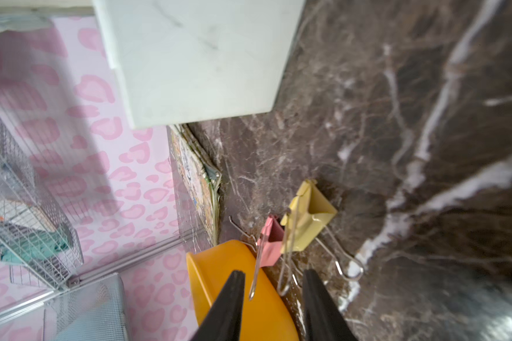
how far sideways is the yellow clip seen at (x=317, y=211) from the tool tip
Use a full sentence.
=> The lateral offset of the yellow clip seen at (x=317, y=211) from the gripper fingertips is 2.7 centimeters right.
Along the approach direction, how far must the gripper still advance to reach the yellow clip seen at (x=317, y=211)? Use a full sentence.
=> Counting only the direction the gripper points, the yellow clip seen at (x=317, y=211) is ahead of the jaw tips by 3.1 centimeters.
